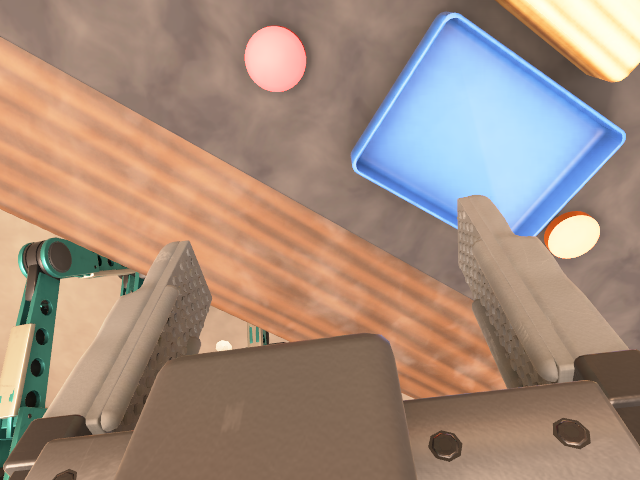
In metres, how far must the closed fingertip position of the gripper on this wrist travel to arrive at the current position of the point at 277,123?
0.193

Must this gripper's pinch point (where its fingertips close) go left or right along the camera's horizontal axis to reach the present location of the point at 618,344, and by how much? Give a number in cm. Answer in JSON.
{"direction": "right", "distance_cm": 5.6}

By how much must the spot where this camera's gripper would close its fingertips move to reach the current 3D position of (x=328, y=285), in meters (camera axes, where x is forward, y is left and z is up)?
(0.248, -0.006, -0.039)

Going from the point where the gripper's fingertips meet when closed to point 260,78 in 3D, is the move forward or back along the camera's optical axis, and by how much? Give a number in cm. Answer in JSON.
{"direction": "forward", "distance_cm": 14.1}

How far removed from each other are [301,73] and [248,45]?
0.040 metres

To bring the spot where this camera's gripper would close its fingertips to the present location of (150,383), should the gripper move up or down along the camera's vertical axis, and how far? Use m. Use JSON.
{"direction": "down", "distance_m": 0.034}

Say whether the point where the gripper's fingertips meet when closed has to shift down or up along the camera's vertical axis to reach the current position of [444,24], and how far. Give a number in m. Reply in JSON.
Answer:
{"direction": "up", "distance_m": 0.138}

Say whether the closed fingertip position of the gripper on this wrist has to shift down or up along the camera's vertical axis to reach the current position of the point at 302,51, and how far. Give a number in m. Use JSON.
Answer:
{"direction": "up", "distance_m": 0.132}

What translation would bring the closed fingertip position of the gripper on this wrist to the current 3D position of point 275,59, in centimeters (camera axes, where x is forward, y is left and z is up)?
(13.5, 3.2, 12.7)

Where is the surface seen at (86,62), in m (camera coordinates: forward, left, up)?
(0.303, 0.165, 0.125)

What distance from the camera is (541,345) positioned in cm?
8.8

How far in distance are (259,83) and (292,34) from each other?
0.039m

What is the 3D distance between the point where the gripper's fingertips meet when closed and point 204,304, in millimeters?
49

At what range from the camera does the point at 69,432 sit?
3.49 inches

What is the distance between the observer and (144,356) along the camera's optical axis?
10.9 centimetres

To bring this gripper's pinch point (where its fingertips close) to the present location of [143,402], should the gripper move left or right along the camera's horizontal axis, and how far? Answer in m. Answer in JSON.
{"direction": "left", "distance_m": 0.047}

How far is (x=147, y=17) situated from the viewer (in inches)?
11.39

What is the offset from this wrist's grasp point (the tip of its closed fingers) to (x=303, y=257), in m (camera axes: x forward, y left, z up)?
(0.233, 0.017, -0.012)

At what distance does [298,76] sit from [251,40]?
1.51 inches

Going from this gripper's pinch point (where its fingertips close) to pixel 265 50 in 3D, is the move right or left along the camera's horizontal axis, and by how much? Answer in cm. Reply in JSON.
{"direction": "left", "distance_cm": 3.9}
